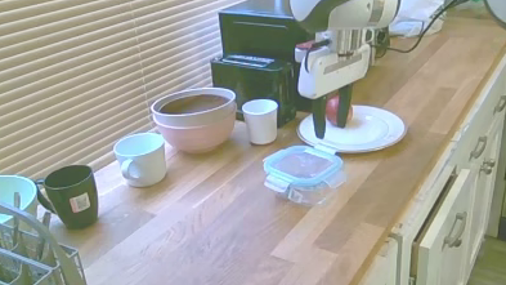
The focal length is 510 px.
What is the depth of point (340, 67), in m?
0.94
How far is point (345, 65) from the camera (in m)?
0.96
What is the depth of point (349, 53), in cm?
92.7
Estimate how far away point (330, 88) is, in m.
0.93
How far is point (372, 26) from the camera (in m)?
0.81
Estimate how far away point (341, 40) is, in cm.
89.4
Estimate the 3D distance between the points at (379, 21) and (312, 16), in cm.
11.8
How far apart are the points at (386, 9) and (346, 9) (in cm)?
7.0
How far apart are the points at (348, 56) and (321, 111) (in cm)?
11.4
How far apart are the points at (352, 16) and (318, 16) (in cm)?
6.0
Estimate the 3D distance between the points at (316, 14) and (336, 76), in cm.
20.3
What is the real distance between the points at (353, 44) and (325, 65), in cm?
6.4
